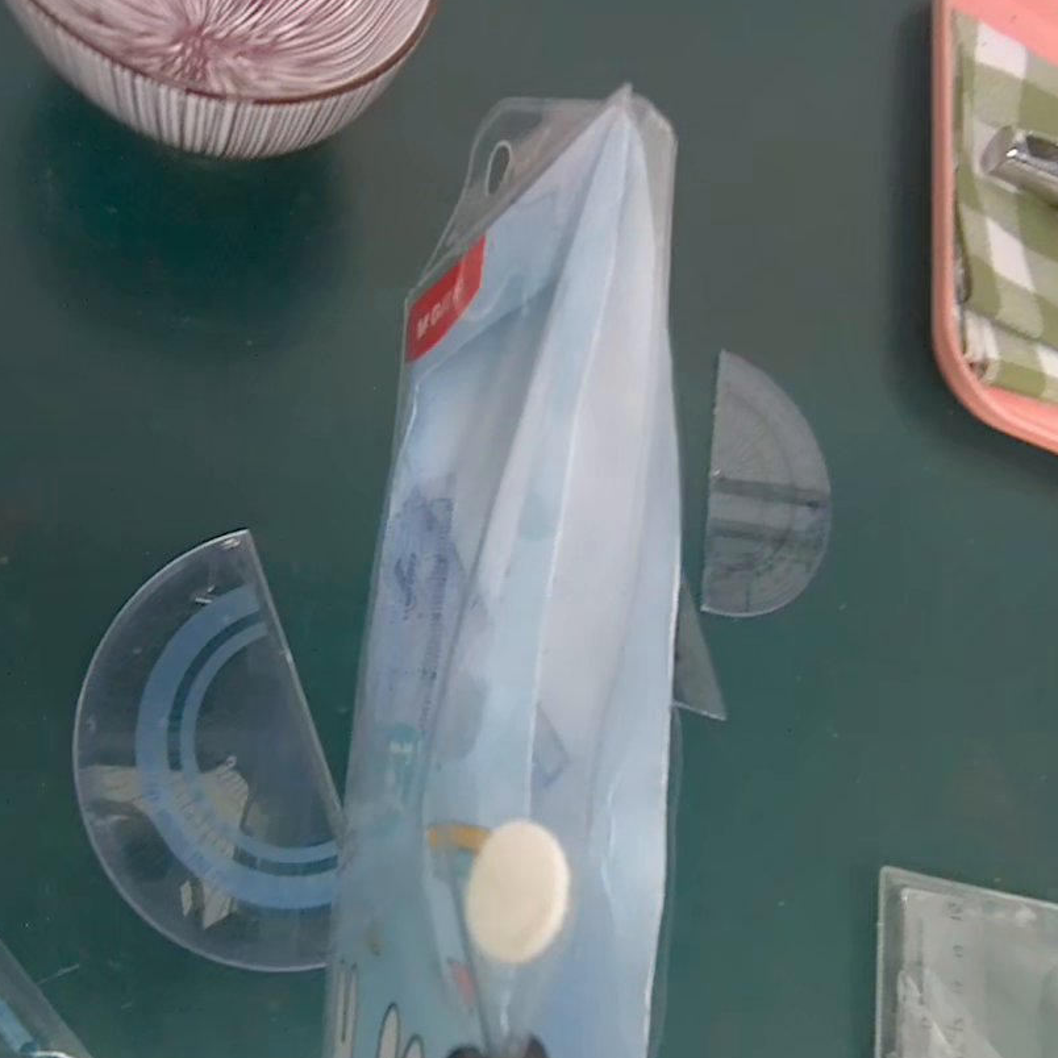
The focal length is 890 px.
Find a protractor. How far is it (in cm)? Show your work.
Location: (194, 777)
Endpoints: (138, 590), (264, 971)
Apparent span = √((264 − 138)² + (971 − 590)²) = 401 px
True span ≈ 9.3 cm
Depth = focal length × true span / apparent span = 890 × 9.3 / 401 = 20.6 cm
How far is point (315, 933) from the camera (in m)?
0.218
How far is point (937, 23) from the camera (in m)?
0.373
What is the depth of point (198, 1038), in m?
0.204
